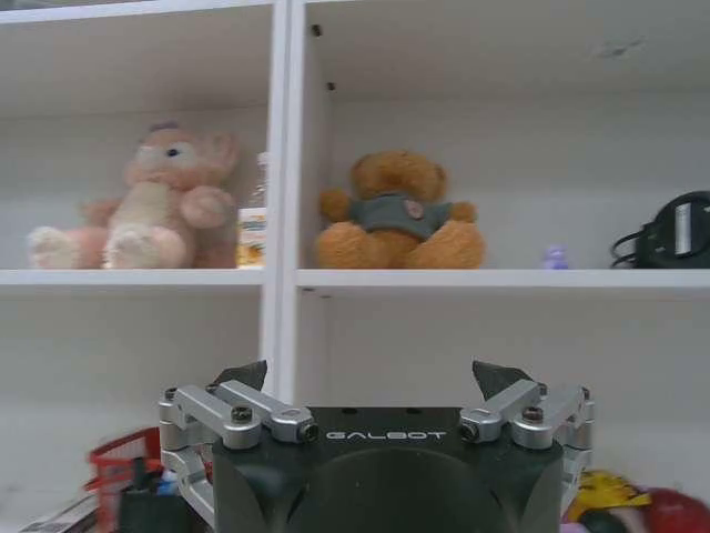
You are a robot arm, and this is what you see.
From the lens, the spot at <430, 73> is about 26.3in away.
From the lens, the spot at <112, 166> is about 30.9in away.
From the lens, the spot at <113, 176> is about 30.8in away.
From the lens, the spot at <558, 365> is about 26.3in away.
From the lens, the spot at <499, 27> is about 22.0in away.
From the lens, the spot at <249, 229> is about 20.9in away.
